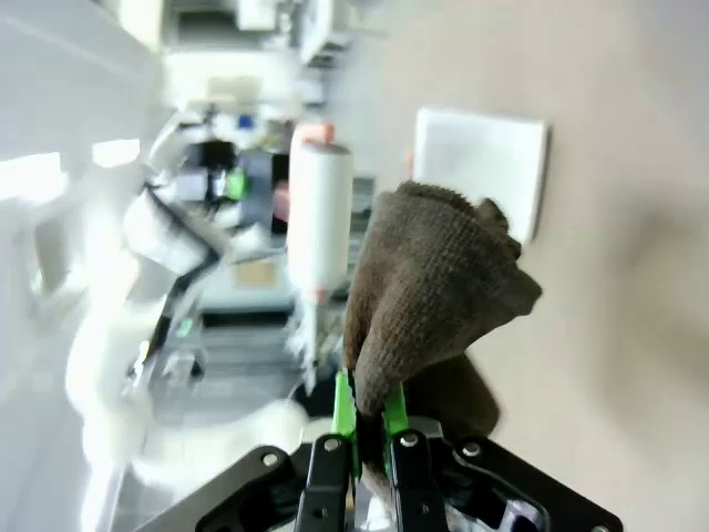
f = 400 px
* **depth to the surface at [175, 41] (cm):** 395.7
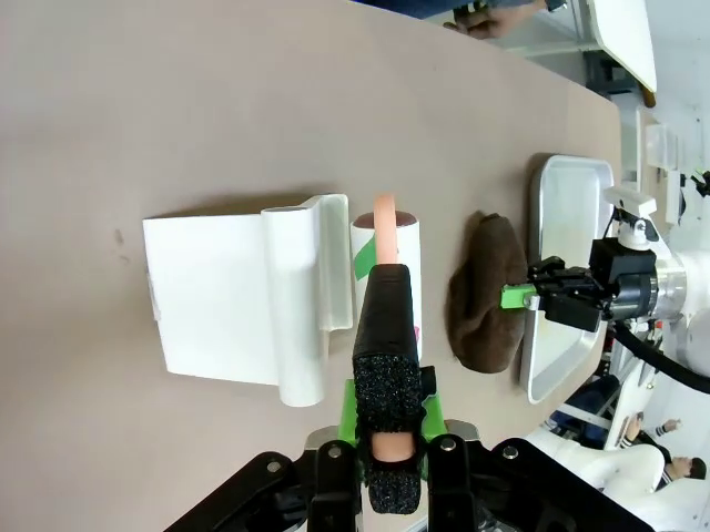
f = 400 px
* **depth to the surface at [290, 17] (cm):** 25.1
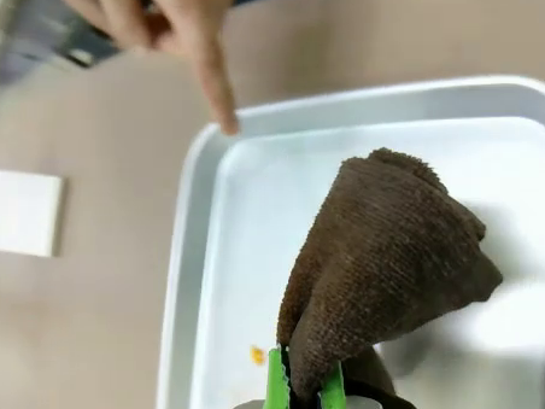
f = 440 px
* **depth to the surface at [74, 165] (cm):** 54.6
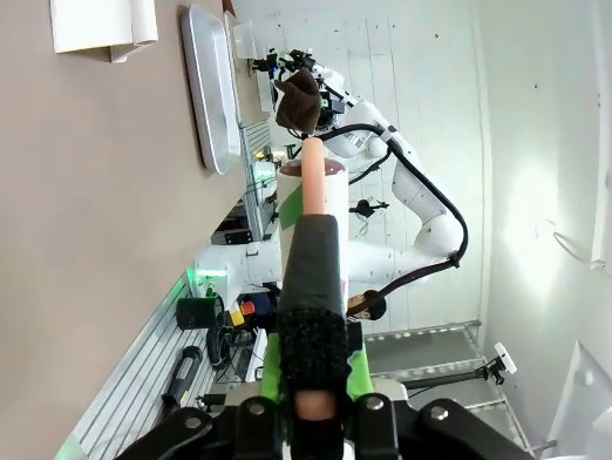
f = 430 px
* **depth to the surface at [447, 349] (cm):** 429.9
